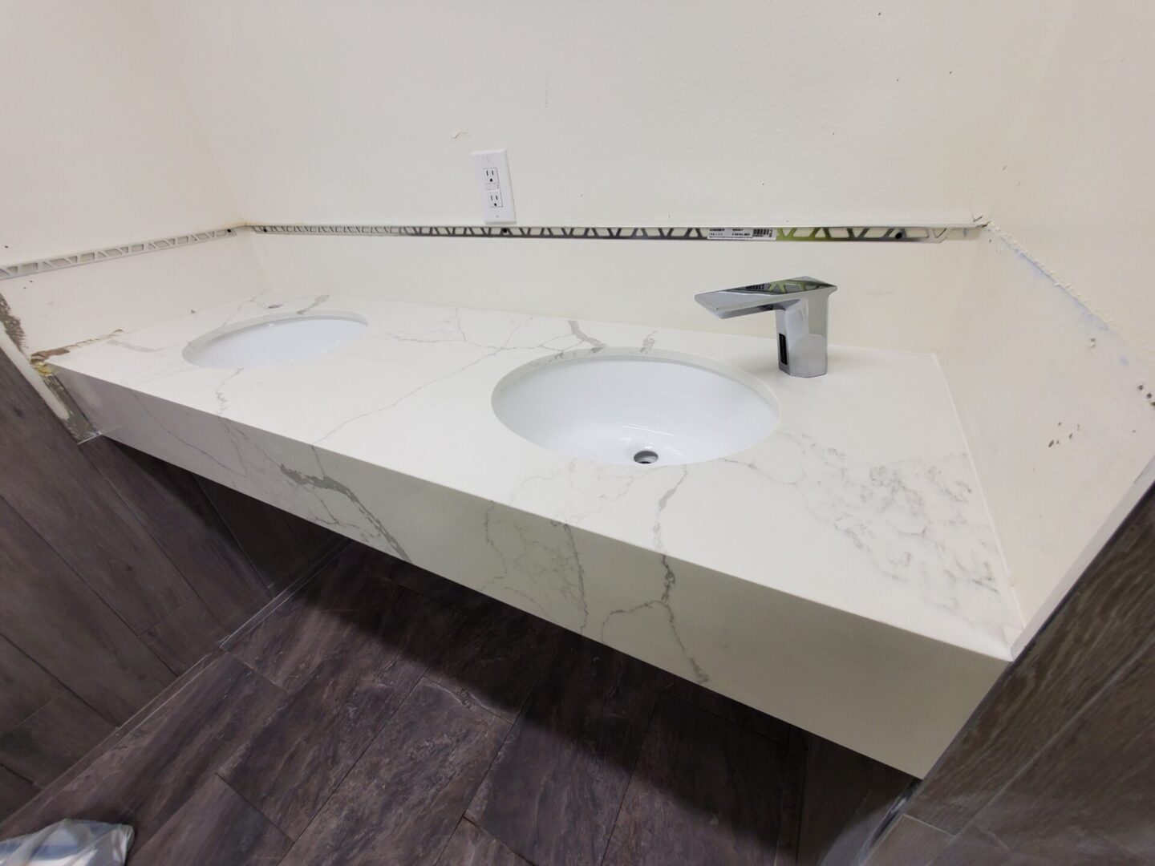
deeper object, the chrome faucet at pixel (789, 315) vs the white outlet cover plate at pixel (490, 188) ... The white outlet cover plate
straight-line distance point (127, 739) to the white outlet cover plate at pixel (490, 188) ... 131.6 cm
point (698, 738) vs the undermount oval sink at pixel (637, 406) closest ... The undermount oval sink at pixel (637, 406)
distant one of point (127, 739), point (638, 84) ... Point (127, 739)
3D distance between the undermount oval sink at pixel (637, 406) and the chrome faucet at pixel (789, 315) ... 27.4 cm
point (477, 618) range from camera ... 137.1 cm
